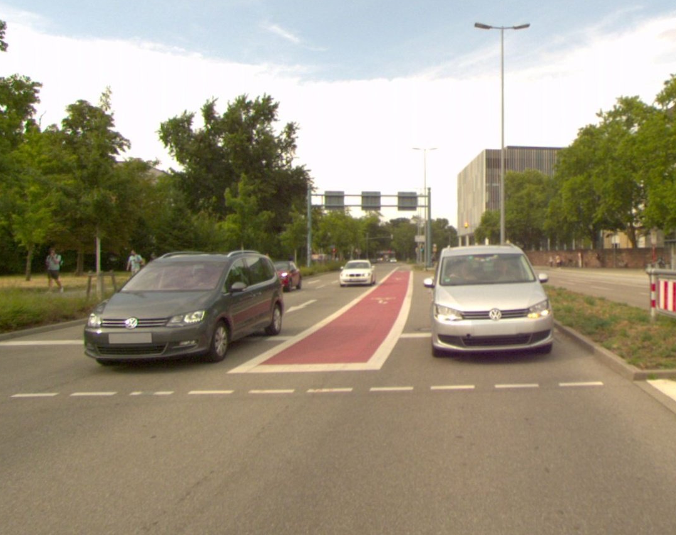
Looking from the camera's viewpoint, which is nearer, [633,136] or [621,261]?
[633,136]

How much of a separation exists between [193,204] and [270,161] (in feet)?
28.6

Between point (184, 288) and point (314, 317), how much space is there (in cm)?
571

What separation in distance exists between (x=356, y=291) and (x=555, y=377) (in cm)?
2044

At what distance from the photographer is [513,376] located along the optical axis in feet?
24.4

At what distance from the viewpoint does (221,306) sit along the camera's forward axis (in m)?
9.47

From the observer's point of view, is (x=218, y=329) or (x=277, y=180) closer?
(x=218, y=329)

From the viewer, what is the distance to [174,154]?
199 ft

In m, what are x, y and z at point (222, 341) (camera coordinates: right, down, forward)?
(-1.63, 1.13, 9.39)

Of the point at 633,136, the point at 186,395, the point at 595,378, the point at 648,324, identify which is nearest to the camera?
the point at 595,378

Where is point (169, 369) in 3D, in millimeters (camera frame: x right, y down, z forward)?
(-2184, 1408, 8620)

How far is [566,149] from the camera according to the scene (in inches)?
2208

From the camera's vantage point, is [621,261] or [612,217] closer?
[612,217]

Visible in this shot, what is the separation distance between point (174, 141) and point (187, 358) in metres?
54.2

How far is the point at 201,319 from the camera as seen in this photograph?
8.91 meters

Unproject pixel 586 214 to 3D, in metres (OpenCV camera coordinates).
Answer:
(27.26, -5.76, 57.82)

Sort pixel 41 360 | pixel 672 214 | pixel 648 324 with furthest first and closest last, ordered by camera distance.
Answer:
pixel 672 214 → pixel 41 360 → pixel 648 324

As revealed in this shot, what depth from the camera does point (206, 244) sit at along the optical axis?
176 feet

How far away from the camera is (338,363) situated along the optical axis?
9.12 m

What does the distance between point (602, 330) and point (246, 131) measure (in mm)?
56135

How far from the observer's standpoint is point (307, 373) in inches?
341

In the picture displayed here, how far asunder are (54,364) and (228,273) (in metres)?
3.27

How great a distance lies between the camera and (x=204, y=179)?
196ft
